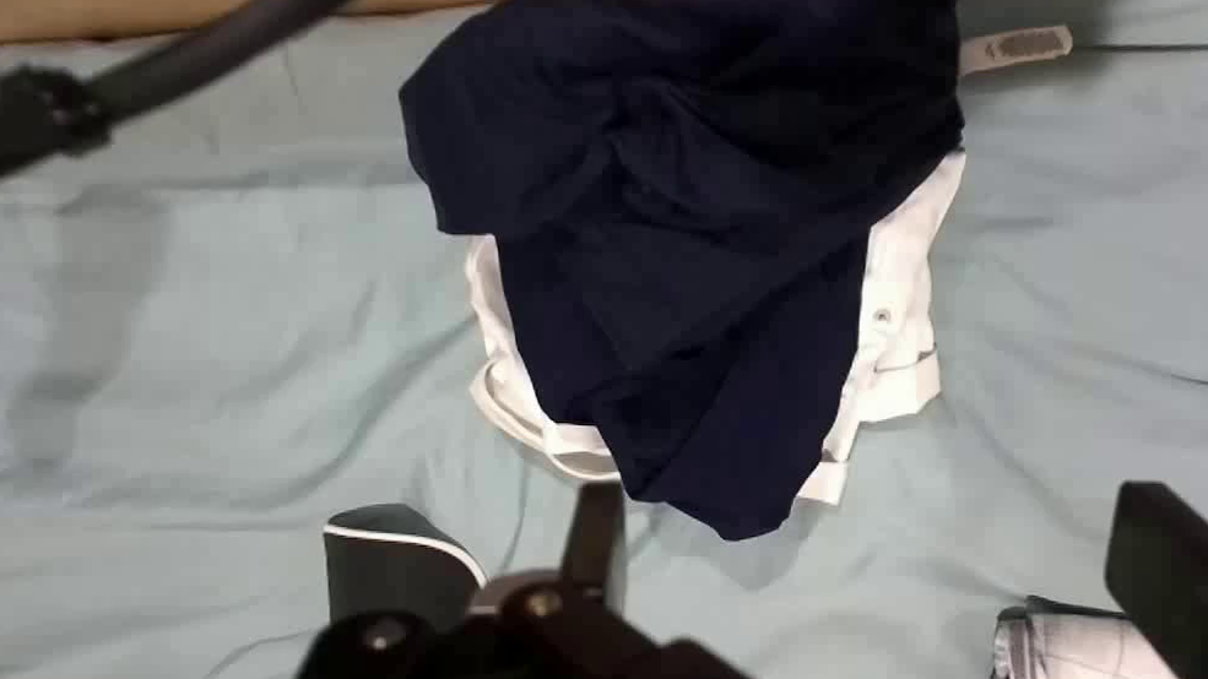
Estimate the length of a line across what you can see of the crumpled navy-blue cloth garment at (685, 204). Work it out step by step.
Physical size ≈ 31.7 cm
Edge pixels: (400, 95), (931, 298)
Size in pixels = √((931 - 400)² + (298 - 95)²) = 568 px
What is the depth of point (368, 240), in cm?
58.7
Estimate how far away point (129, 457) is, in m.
0.660
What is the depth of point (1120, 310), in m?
0.502
